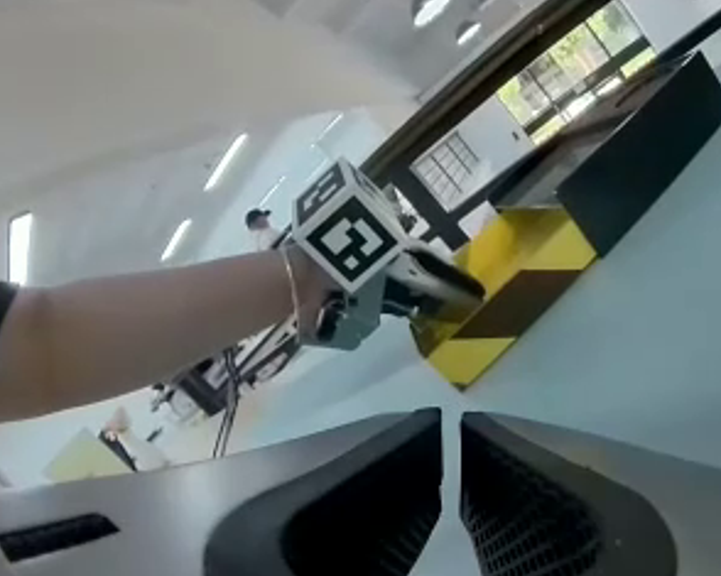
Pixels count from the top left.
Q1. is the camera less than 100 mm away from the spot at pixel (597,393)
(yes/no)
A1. No

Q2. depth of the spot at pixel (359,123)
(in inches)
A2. ~201.0 in

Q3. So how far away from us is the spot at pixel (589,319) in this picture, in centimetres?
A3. ~24.2 cm

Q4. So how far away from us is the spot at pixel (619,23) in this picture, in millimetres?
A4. ~4288 mm

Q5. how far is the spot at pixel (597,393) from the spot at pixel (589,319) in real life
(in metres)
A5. ~0.071 m

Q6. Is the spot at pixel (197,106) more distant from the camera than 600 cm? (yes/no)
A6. No

